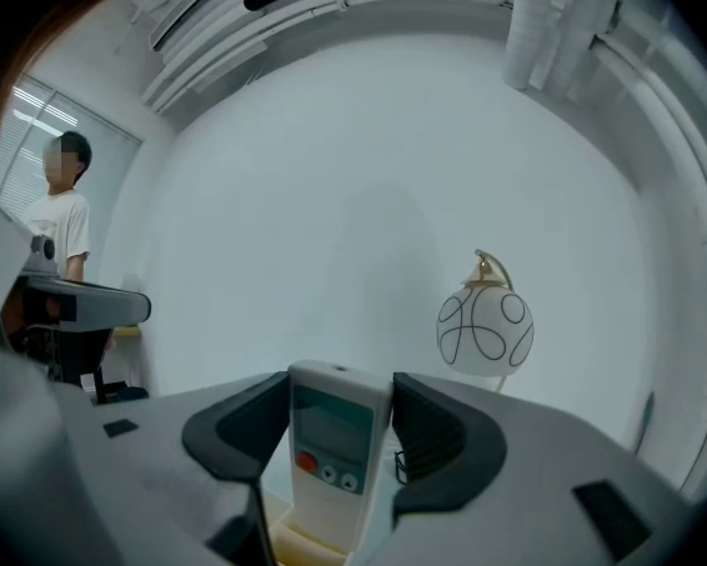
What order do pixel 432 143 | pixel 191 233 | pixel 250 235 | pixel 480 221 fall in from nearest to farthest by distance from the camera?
pixel 480 221
pixel 432 143
pixel 250 235
pixel 191 233

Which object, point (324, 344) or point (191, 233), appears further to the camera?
point (191, 233)

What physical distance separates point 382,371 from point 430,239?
350 millimetres

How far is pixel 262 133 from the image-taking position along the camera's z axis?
0.70 metres

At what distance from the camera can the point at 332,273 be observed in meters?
0.51

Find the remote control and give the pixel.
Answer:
(336,451)

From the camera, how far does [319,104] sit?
24.79 inches

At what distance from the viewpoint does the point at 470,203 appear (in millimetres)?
435

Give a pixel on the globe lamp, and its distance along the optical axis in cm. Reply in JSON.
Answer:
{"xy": [484, 327], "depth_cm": 18.2}

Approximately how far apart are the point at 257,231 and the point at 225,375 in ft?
1.77

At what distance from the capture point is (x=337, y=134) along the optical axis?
0.57 meters

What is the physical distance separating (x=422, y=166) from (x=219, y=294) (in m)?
0.82

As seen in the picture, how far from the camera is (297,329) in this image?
51.5 cm

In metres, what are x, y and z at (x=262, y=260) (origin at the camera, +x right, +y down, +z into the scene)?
(-0.299, -0.073, 0.581)

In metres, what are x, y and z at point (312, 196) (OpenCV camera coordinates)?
(-0.129, -0.277, 0.562)

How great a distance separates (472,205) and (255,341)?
0.75m

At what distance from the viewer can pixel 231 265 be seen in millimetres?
618

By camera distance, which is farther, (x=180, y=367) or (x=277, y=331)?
(x=180, y=367)

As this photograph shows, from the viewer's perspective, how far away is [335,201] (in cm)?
53.8
